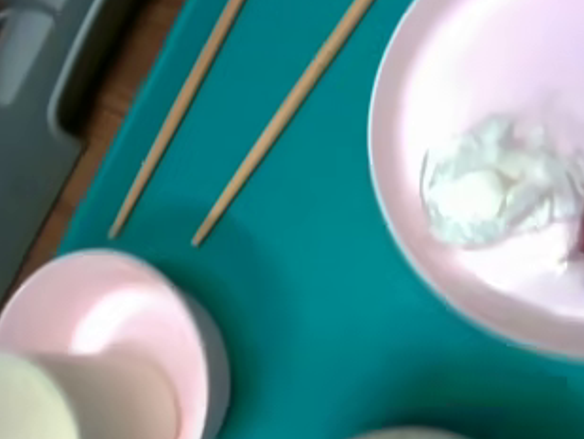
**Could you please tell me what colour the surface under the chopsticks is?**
Teal green

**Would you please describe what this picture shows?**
A pair of wooden chopsticks lies on a coloured surface between a pink cup and a pink plate holding something crumpled and whitish.

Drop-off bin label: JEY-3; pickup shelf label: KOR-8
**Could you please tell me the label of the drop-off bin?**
The drop-off bin's label is JEY-3.

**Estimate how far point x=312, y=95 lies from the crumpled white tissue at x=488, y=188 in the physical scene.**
Roughly 110 mm.

